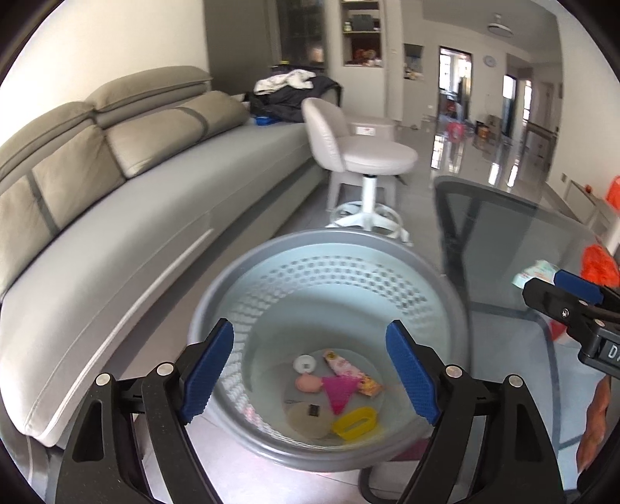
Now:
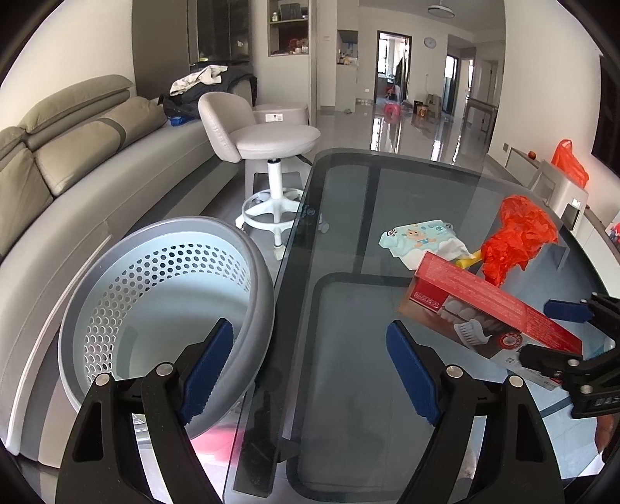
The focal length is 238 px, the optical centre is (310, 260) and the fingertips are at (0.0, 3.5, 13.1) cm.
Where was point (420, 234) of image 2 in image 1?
[543, 276]
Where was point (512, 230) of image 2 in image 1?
[592, 274]
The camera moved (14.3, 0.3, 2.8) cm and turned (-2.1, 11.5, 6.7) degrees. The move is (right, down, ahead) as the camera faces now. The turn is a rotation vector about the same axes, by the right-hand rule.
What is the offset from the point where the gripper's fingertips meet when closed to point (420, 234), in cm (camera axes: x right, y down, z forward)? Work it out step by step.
In image 1: (543, 276)
Lens distortion: too large to triangulate
Estimated depth ~ 23.5 cm
Right of the camera ~ 11.9 cm
Down from the camera ~ -2.7 cm
From the fingertips = (right, down, depth) - fingertips = (11.9, -2.7, 23.5) - (0.0, 3.5, 13.1) = (11.9, -6.2, 10.4) cm
If I closed now, would that point be between the fingertips? no
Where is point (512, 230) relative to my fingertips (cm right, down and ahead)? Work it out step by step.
In image 1: (592, 274)
Lens distortion: too large to triangulate
Estimated depth ~ 20.8 cm
Right of the camera ~ 24.5 cm
Down from the camera ~ -3.6 cm
From the fingertips = (right, down, depth) - fingertips = (24.5, -3.6, 20.8) - (0.0, 3.5, 13.1) = (24.5, -7.1, 7.7) cm
If I closed now, would that point be between the fingertips? no
